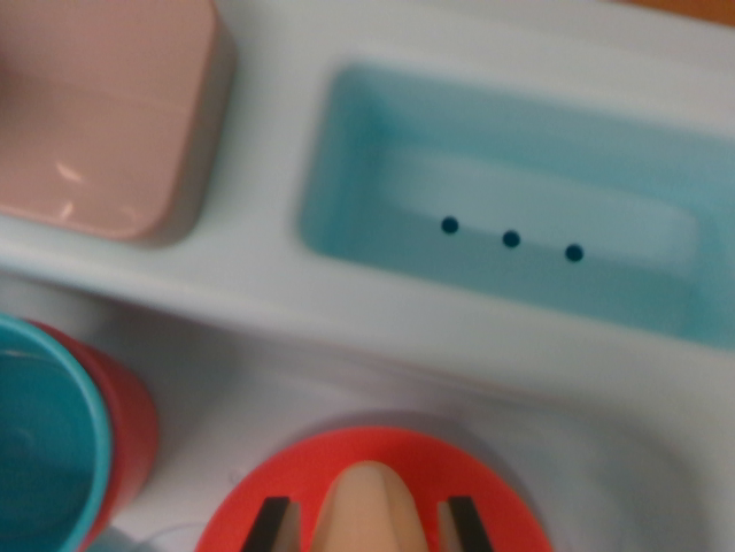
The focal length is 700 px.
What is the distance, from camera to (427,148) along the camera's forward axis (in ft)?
0.58

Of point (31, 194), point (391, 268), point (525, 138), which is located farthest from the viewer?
point (391, 268)

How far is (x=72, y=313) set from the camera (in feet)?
0.66

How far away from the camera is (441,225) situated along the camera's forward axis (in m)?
0.18

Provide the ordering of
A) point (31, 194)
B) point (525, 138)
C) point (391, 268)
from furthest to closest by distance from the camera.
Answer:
point (391, 268)
point (525, 138)
point (31, 194)

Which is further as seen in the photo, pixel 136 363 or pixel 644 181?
pixel 136 363

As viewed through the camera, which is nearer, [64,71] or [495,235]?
[64,71]

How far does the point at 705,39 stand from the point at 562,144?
1.35 inches

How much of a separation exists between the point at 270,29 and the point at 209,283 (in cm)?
5.4

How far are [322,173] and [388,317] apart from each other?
0.04m

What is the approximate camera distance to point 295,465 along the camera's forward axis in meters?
0.19

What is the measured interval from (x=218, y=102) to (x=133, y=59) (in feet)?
0.05

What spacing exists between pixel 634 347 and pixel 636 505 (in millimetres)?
57

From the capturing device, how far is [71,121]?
0.418 feet

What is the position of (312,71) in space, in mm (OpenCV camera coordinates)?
(-12, -43, 144)

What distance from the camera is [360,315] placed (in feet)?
0.45

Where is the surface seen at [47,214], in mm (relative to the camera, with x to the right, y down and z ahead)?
(-58, -12, 127)

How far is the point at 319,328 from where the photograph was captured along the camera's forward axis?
13.8 cm

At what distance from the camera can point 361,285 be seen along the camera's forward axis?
0.452 feet

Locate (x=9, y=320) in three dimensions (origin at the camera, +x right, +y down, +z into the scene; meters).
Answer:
(-0.072, 0.007, 0.140)

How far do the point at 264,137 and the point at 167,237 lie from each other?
2.8 cm

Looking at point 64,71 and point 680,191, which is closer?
point 64,71

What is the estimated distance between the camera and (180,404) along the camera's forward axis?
19.9 centimetres
